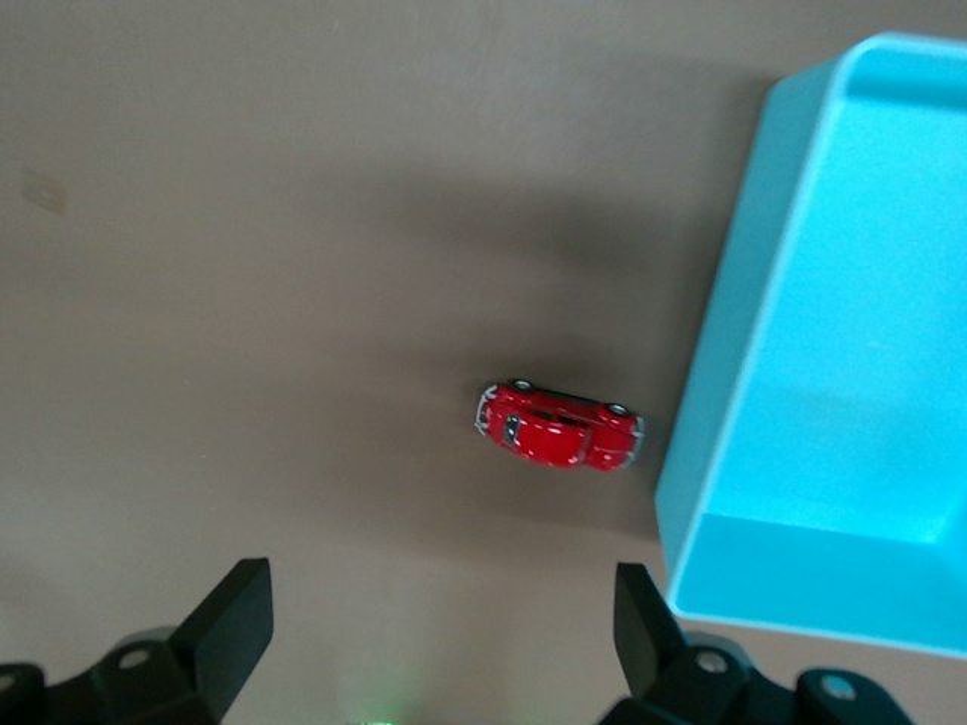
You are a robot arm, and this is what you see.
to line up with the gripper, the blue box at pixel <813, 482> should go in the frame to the left.
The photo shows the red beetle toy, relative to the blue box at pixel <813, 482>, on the left.
